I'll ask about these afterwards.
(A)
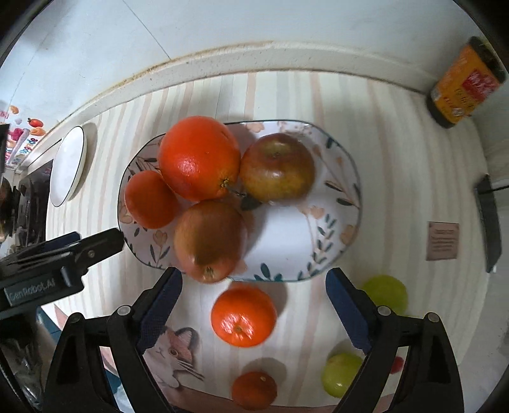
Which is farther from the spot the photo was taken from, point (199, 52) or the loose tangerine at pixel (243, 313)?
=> point (199, 52)
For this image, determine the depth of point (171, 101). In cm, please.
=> ~24.2 centimetres
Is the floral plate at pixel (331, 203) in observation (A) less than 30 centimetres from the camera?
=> yes
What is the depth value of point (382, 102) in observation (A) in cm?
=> ~19.0 centimetres
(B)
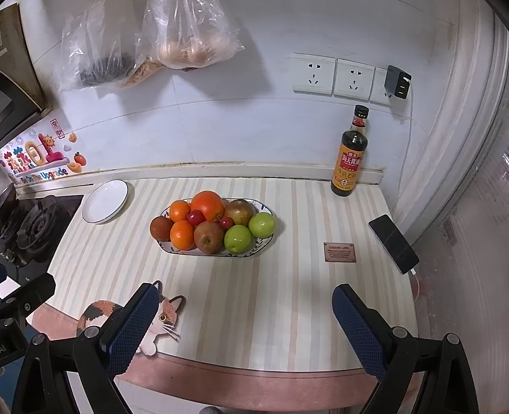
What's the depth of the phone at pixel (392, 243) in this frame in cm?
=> ~44.9 centimetres
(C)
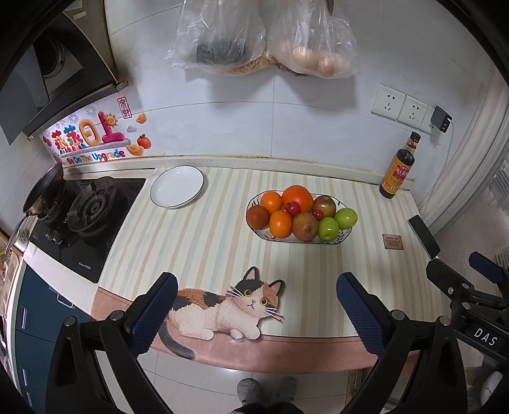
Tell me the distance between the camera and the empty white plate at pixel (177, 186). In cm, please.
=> ~57.8 centimetres
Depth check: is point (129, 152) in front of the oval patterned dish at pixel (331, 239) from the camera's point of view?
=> no
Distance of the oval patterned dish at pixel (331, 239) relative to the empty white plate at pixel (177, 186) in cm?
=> ~47.4 centimetres
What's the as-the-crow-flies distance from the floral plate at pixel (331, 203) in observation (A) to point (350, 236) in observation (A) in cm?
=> ~3.9 centimetres
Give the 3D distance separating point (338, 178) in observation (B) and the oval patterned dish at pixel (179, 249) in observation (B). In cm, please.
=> ~41.4 centimetres
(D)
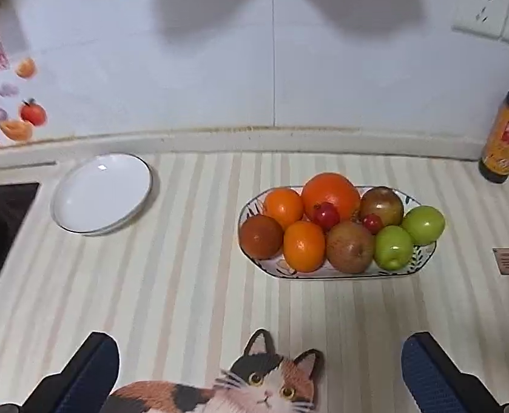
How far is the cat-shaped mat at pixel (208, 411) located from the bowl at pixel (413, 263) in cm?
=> ~31.9 centimetres
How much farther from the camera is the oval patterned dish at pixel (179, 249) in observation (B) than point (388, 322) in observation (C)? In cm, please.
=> 37.4 centimetres
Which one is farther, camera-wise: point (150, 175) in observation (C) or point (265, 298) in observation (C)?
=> point (150, 175) in observation (C)
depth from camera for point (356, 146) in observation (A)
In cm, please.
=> ~19.4 centimetres
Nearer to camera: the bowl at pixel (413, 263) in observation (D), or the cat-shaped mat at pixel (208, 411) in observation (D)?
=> the cat-shaped mat
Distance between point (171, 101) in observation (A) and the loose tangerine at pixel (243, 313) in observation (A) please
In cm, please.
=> ~29.5 centimetres
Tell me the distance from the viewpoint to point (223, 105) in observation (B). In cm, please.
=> ~46.7 centimetres
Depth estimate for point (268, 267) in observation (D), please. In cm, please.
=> ~46.9 centimetres
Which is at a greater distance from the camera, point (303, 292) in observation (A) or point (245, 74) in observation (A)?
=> point (245, 74) in observation (A)
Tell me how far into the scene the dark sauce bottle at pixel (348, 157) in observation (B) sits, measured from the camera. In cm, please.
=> ~46.8 centimetres
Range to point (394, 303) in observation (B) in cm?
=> ~36.3 centimetres
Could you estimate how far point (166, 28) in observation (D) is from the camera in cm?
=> ~48.7 centimetres
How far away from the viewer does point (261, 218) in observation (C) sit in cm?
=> ~43.8 centimetres
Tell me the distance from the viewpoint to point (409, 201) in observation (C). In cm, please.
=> ~54.8 centimetres
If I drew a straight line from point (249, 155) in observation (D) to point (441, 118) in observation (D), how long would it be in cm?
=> ~34.7 centimetres
